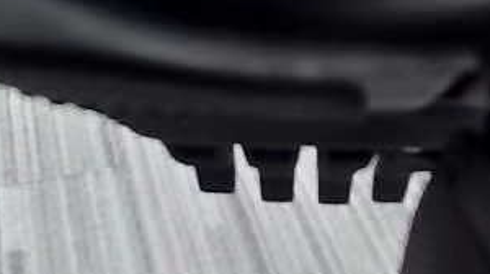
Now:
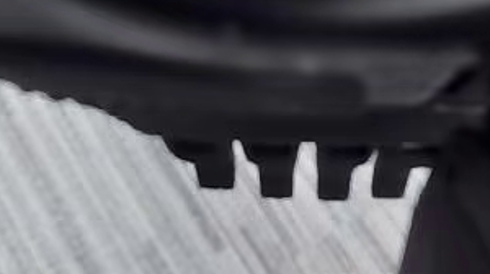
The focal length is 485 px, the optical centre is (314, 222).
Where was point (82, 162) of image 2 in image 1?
out of view
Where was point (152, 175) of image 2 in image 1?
out of view
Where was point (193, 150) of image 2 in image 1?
on the gripper
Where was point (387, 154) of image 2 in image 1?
on the gripper
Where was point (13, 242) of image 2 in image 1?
out of view
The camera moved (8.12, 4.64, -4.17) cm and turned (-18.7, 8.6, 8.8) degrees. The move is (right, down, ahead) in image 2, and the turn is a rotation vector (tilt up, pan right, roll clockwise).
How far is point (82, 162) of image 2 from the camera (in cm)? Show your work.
Match in image 1: out of view, so can't triangulate
Depth by eye ≈ 50.9 cm
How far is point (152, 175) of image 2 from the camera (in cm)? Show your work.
Match in image 1: out of view, so can't triangulate
Depth by eye ≈ 52.2 cm
